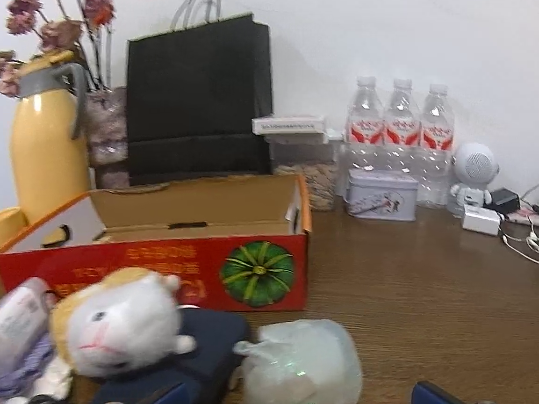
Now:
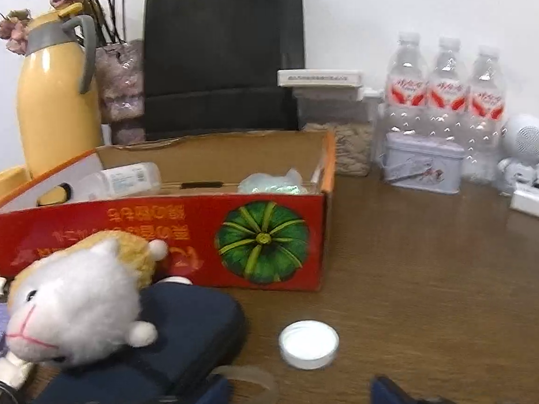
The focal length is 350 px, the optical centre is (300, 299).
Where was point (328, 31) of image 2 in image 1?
[294, 77]
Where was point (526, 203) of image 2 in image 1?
[476, 223]
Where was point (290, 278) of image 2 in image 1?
[280, 300]
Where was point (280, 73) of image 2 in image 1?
[254, 122]
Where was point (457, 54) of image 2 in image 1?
[409, 93]
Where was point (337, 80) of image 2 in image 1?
[304, 128]
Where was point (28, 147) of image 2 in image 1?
[22, 189]
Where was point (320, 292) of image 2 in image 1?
[305, 311]
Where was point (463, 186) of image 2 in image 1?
[419, 212]
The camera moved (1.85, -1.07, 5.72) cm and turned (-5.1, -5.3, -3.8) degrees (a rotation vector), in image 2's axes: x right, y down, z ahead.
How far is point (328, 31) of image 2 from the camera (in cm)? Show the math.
Same point in image 1: (294, 77)
Lens distortion: too large to triangulate
Estimated depth ≈ 43.9 cm
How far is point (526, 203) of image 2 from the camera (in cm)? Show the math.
Same point in image 1: (476, 223)
Lens distortion: too large to triangulate
Estimated depth ≈ 37.9 cm
